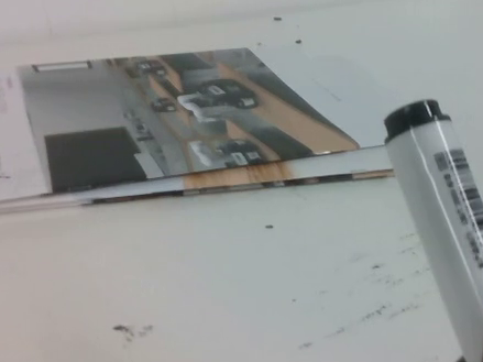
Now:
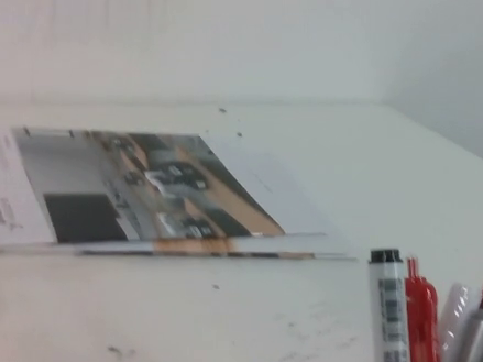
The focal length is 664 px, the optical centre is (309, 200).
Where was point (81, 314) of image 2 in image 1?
[79, 283]
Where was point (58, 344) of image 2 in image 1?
[41, 331]
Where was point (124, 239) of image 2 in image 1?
[143, 178]
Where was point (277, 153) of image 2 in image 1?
[344, 56]
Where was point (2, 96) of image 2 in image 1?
[12, 35]
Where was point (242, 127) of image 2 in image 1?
[302, 33]
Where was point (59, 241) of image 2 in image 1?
[55, 190]
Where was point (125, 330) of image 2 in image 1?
[140, 299]
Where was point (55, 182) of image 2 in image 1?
[63, 120]
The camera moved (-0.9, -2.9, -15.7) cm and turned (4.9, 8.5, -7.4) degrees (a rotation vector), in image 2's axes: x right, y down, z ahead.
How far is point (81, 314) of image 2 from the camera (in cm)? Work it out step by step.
Same point in image 1: (79, 283)
Lens distortion: small
Without the rotation = (79, 283) rotated by (-4.9, -8.5, 7.4) degrees = (-56, 309)
Disparity in x = -56 - 81 = -137 px
Pixels from centre = -56 - 309 = -365 px
Depth = (focal length × move right - pixels from centre × move ahead) / disparity = (664 × (-0.9) - (-365) × (-15.7)) / (-137) = (-597.6 - 5730.5) / (-137) = -6328.1 / (-137) = 46.2 cm
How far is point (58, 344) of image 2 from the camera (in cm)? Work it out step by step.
Same point in image 1: (41, 331)
Lens distortion: small
Without the rotation = (41, 331) rotated by (-4.9, -8.5, 7.4) degrees = (-109, 358)
Disparity in x = -109 - 58 = -167 px
Pixels from centre = -109 - 309 = -418 px
Depth = (focal length × move right - pixels from centre × move ahead) / disparity = (664 × (-0.9) - (-418) × (-15.7)) / (-167) = (-597.6 - 6562.6) / (-167) = -7160.2 / (-167) = 42.9 cm
